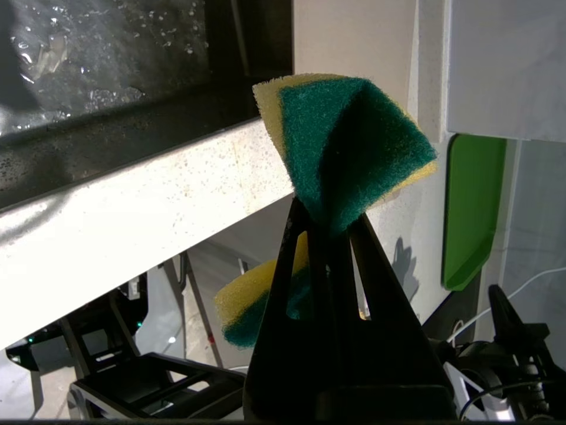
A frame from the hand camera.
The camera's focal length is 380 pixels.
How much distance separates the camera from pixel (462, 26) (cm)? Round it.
55 centimetres
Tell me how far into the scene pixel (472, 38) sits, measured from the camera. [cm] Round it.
55 centimetres
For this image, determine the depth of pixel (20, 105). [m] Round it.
0.44 metres
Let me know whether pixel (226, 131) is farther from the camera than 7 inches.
Yes
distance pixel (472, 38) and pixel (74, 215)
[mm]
561 millimetres
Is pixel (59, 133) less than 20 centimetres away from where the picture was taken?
No
